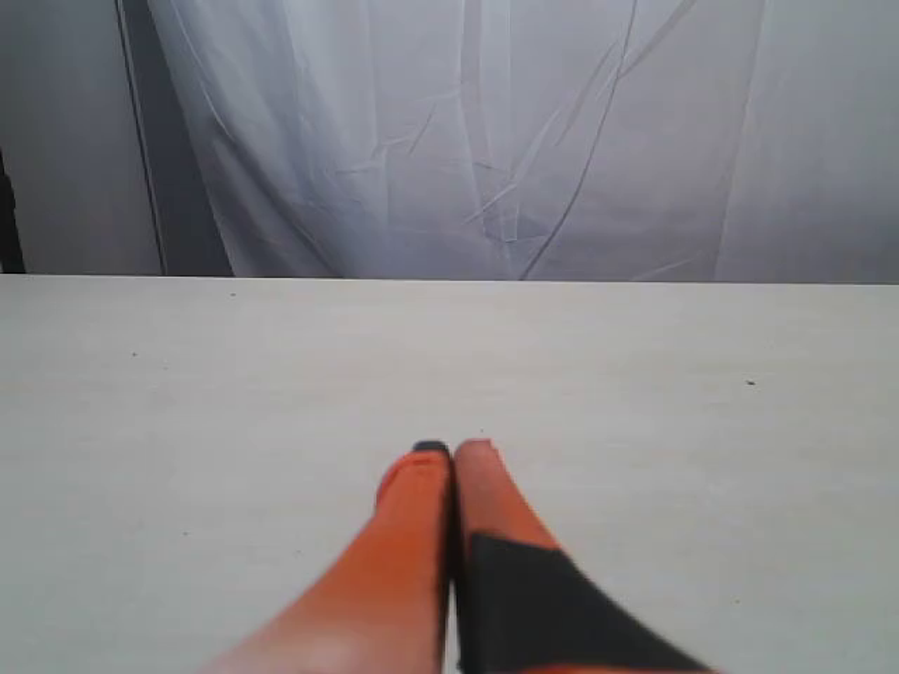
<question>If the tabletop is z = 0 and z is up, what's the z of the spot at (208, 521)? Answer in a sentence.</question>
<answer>It's 0.0 centimeters up.</answer>
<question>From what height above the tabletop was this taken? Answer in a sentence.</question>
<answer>The camera is at 28.3 centimeters.</answer>
